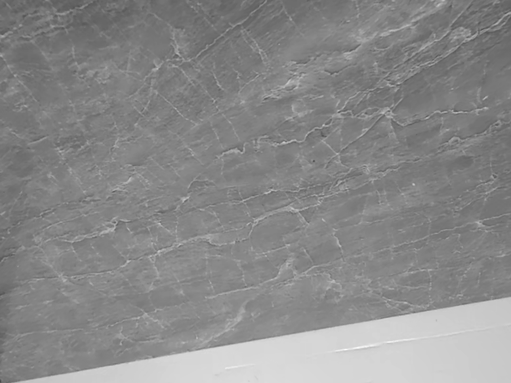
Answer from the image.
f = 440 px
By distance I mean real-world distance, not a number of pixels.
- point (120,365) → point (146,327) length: 4.1 in
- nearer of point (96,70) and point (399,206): point (96,70)
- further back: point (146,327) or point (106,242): point (146,327)
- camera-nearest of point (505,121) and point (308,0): point (308,0)
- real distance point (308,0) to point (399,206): 6.6 in
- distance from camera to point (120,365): 17.5 in
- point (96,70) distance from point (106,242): 4.9 in
